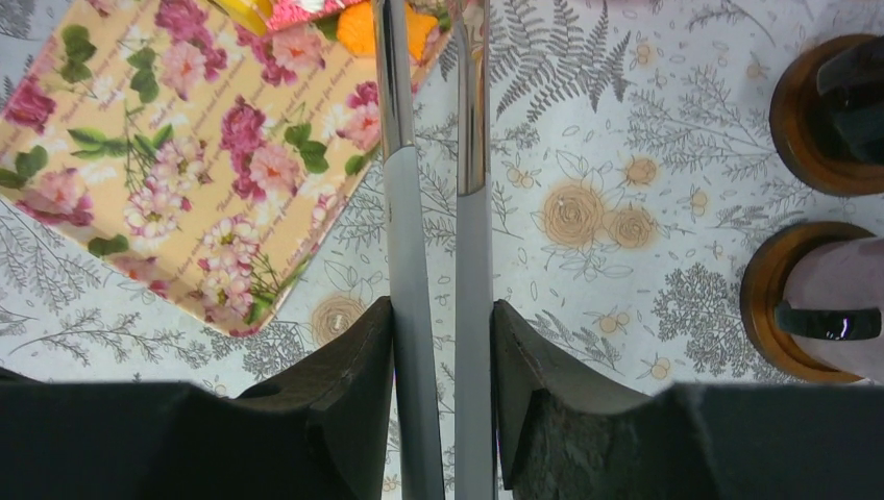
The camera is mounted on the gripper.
[request] Figure out whether the floral tray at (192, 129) lies left or right of the hand.
[reply] left
[request] How far is the floral tray in front of your fingers, counting only the direction they point in millimetres? No need to be exact.
[reply] 170
